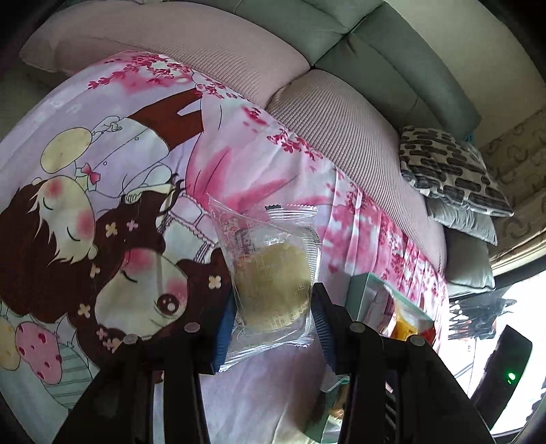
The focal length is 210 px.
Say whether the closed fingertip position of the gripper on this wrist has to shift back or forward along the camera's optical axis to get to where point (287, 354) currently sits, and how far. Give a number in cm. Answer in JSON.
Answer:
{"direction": "forward", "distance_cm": 6.2}

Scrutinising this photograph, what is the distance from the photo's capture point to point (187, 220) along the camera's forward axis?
18.5 centimetres

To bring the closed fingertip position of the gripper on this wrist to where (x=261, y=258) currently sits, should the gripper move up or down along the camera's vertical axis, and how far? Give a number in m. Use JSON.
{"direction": "up", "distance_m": 0.023}

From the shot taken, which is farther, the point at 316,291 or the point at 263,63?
the point at 263,63

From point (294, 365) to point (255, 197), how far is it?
7.48 inches

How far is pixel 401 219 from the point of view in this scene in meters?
0.419

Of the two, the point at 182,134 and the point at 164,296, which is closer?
the point at 164,296

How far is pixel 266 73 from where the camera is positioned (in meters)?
0.377

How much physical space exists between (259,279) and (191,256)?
9.9 cm

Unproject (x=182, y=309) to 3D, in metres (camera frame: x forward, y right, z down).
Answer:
(0.160, -0.077, 0.064)

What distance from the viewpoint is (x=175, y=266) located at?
16.9 centimetres

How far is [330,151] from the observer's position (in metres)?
0.375

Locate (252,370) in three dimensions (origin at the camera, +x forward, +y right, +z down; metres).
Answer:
(0.170, -0.019, 0.130)

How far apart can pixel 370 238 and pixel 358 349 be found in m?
0.291

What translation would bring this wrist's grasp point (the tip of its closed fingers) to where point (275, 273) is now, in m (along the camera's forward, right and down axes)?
(-0.024, 0.002, -0.015)

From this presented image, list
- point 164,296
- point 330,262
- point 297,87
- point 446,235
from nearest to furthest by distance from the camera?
1. point 164,296
2. point 330,262
3. point 297,87
4. point 446,235

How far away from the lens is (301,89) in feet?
1.396

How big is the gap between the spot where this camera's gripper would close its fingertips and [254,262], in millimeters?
31

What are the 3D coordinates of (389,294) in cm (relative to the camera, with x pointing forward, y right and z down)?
(24.8, 16.1, 8.1)

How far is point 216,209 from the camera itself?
13.3 cm

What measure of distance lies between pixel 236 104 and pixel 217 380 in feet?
1.146

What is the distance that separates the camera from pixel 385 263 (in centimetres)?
32.2

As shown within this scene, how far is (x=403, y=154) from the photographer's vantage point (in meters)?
0.491

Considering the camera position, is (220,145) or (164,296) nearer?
(164,296)

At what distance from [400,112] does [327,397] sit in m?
0.929

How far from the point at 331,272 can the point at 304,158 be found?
0.170 m

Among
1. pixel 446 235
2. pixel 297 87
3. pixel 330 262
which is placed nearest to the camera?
pixel 330 262
